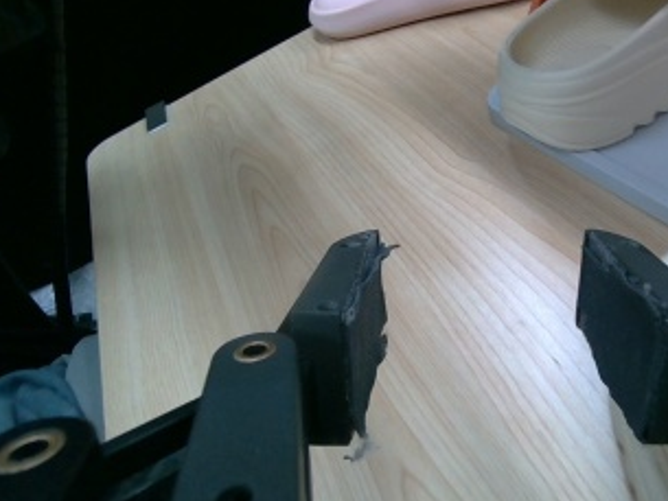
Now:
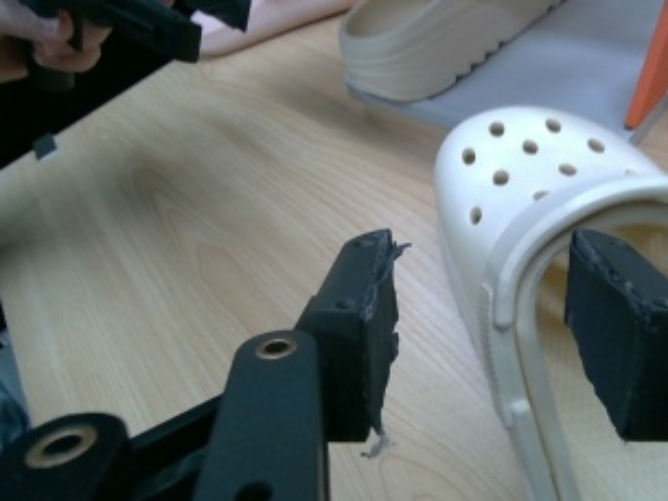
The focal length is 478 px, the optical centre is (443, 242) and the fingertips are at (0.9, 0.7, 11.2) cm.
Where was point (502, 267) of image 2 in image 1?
out of view
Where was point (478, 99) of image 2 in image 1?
[659, 162]
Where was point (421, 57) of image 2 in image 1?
[600, 103]
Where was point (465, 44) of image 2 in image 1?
[656, 90]
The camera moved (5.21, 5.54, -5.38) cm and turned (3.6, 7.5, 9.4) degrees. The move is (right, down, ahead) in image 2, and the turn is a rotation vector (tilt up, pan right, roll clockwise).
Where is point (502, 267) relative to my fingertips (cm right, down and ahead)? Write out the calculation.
Same point in image 1: out of view, so can't triangulate
Depth ≈ 12.4 cm
Right of the camera = (x − centre x) × depth / focal length = (502 − 443) × 12.4 / 478 = 1.5 cm
Down from the camera = (y − centre y) × depth / focal length = (267 − 242) × 12.4 / 478 = 0.6 cm
Offset = (right, down, depth) − fingertips = (1.5, 0.6, 12.4) − (0.9, 0.7, 11.2) = (0.6, -0.1, 1.2) cm
Would the fingertips close on that exact spot? maybe
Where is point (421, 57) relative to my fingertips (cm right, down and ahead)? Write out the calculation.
Same point in image 1: (600, 103)
Lens distortion: small
Without the rotation = (600, 103) rotated by (-3.6, -7.5, -9.4) degrees = (510, 121)
Parallax in x = 510 − 421 = 89 px
Pixels from centre = 510 − 443 = 67 px
Depth = (focal length × move right − pixels from centre × move ahead) / parallax = (478 × 5.21 − 67 × (-5.38)) / 89 = (2490.38 − (-360.46)) / 89 = 2850.84 / 89 = 32.0 cm
Right of the camera = (x − centre x) × depth / focal length = (421 − 443) × 32.0 / 478 = -1.5 cm
Down from the camera = (y − centre y) × depth / focal length = (57 − 242) × 32.0 / 478 = -12.4 cm
Offset = (right, down, depth) − fingertips = (-1.5, -12.4, 32.0) − (0.9, 0.7, 11.2) = (-2.4, -13.1, 20.8) cm
Would the fingertips close on that exact spot? no
